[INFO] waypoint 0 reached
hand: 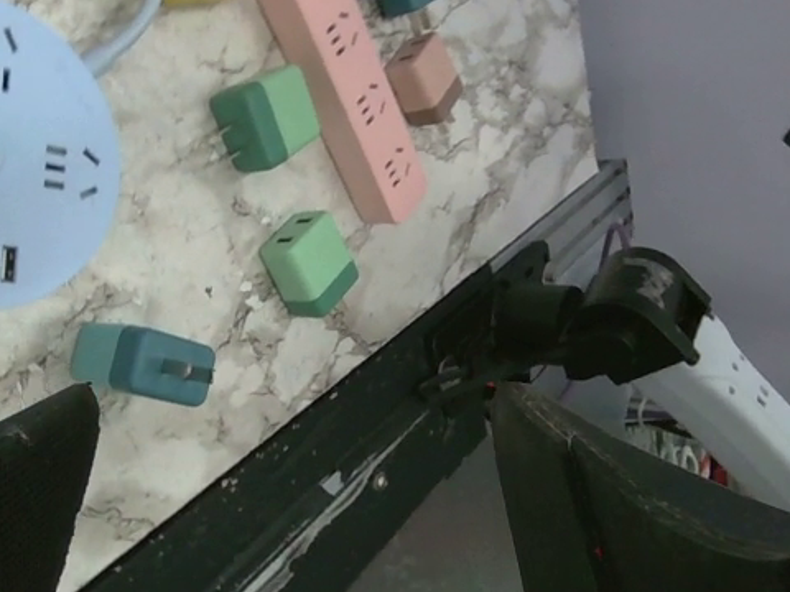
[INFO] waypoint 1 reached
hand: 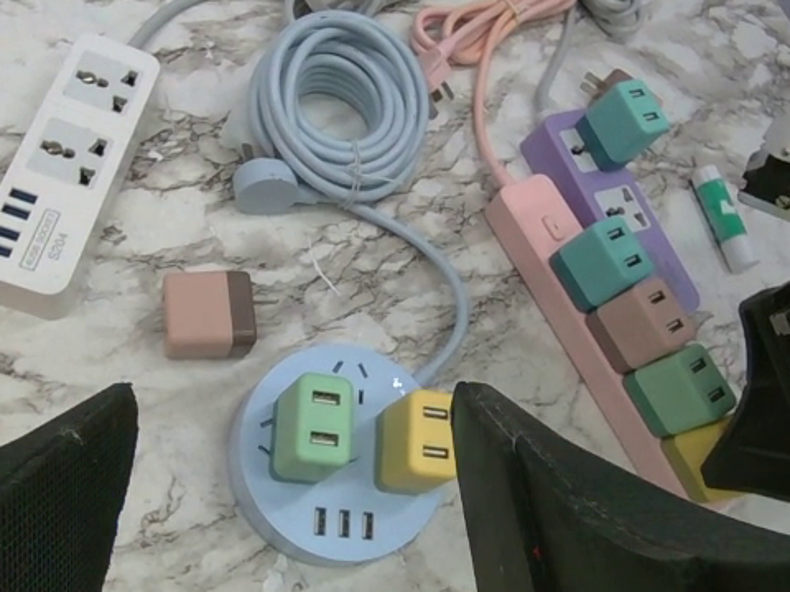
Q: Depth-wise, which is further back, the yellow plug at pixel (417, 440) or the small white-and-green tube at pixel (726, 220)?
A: the small white-and-green tube
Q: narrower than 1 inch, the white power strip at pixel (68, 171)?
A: no
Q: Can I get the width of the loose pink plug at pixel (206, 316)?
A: 1.8 inches
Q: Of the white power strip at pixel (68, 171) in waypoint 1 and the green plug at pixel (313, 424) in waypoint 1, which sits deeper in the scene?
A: the white power strip
